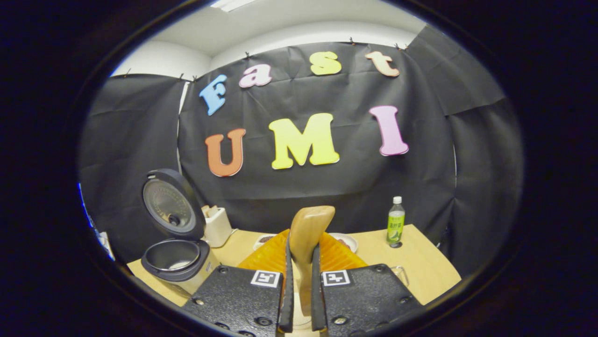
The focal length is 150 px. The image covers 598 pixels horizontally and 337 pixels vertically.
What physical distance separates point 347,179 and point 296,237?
653 millimetres

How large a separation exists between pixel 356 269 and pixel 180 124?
1.27 m

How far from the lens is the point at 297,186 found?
753mm

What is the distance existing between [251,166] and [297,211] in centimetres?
36.8

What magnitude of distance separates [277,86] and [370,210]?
0.94 m

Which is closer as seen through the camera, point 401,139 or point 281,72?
point 401,139

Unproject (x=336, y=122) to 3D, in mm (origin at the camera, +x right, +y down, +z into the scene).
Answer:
(194, -285, 716)

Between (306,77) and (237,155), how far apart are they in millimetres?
661

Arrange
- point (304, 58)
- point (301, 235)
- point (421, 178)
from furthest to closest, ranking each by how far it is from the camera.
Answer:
point (304, 58) > point (421, 178) > point (301, 235)

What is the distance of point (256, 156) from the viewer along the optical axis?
2.599ft

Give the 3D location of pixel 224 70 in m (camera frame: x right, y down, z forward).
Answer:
(-0.563, -0.869, 0.780)

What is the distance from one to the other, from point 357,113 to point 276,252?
79.1 centimetres

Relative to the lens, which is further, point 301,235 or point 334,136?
point 334,136

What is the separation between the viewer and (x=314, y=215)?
3.88 inches

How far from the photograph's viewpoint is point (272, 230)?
0.78 metres

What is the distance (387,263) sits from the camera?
1.090 ft

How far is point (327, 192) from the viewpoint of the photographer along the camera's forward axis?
72.4cm

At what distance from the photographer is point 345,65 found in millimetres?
667

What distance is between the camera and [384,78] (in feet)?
2.03

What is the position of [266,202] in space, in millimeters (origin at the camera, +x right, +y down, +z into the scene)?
(-175, 185, 780)

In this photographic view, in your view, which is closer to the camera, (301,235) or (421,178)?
(301,235)

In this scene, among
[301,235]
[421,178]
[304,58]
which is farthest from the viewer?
[304,58]

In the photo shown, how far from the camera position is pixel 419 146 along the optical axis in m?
0.60
